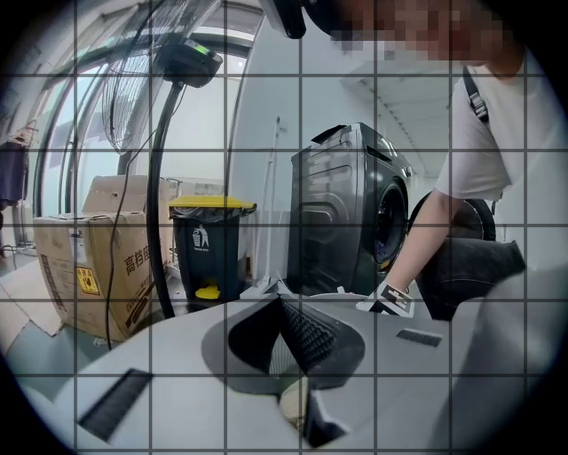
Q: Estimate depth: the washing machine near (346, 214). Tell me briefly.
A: The depth of the washing machine near (346, 214) is 45 centimeters.
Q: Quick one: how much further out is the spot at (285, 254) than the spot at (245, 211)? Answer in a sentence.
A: Relative to the camera, the spot at (285, 254) is deeper than the spot at (245, 211) by 25 centimeters.
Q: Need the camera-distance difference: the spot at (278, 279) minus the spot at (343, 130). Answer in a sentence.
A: Compared with the spot at (343, 130), the spot at (278, 279) is farther from the lens by 45 centimeters.
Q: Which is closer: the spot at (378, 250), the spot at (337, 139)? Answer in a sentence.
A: Between the spot at (378, 250) and the spot at (337, 139), the one closer to the camera is the spot at (337, 139).
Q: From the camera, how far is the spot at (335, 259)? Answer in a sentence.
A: Relative to the camera, the spot at (335, 259) sits at a depth of 50 centimeters.
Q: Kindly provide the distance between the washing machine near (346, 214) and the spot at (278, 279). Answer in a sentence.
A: The distance separating the washing machine near (346, 214) and the spot at (278, 279) is roughly 63 centimeters.
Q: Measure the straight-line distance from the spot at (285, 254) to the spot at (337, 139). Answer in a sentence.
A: Going straight from the spot at (285, 254) to the spot at (337, 139) covers 71 centimeters.
